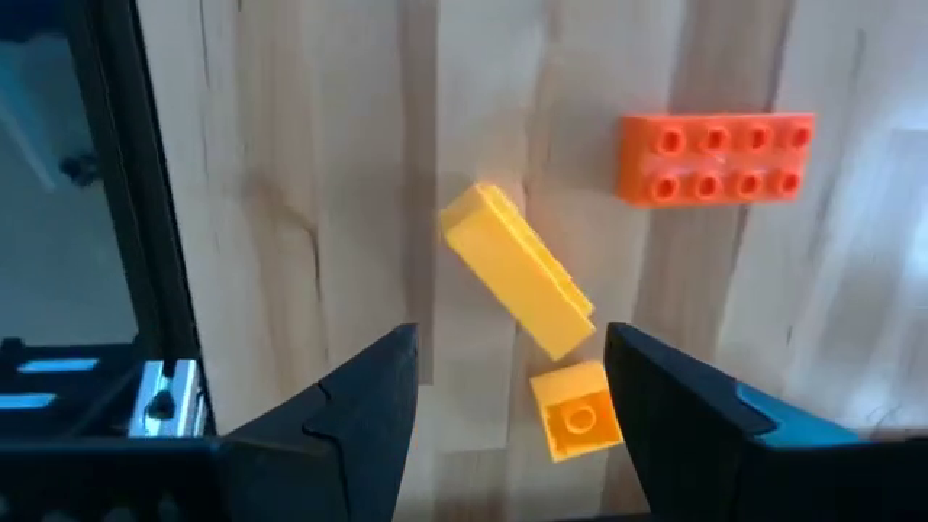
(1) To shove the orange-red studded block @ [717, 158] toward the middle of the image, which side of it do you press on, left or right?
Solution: right
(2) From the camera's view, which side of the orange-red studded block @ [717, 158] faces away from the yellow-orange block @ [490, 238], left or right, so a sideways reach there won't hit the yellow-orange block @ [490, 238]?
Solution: right
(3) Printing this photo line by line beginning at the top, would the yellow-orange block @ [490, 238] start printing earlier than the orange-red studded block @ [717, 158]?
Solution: no
